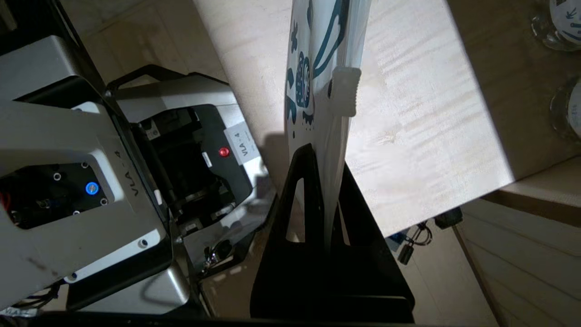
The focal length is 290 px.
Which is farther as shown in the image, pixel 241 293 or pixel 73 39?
pixel 241 293

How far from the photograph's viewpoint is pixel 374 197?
0.894 ft

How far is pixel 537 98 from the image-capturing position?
0.879 ft

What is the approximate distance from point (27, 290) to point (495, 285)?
124.2 centimetres

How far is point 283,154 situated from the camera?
26.9 centimetres

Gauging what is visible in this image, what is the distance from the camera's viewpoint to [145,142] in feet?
1.587

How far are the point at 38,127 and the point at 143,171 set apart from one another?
0.501 ft

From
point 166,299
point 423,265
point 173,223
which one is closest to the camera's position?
point 166,299

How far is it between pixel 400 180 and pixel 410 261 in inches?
41.95

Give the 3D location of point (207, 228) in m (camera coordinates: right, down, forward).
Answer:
(-0.232, 0.185, 0.810)

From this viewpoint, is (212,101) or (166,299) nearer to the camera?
(166,299)

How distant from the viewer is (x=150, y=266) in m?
0.377

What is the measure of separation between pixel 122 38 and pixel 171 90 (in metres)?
0.444

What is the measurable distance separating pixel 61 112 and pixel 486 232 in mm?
1051

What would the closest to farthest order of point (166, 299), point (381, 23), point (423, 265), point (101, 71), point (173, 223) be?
1. point (381, 23)
2. point (166, 299)
3. point (173, 223)
4. point (101, 71)
5. point (423, 265)

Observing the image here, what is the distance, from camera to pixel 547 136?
0.270 meters

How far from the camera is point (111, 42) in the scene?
1049 millimetres

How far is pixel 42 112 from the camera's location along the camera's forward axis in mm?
264

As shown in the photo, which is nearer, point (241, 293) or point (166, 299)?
point (166, 299)

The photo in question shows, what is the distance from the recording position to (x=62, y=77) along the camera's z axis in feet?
1.165

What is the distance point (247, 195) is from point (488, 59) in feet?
2.117

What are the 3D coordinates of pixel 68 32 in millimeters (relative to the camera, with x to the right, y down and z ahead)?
(-281, -162, 366)

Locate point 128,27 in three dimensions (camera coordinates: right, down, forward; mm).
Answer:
(-581, -481, 1041)
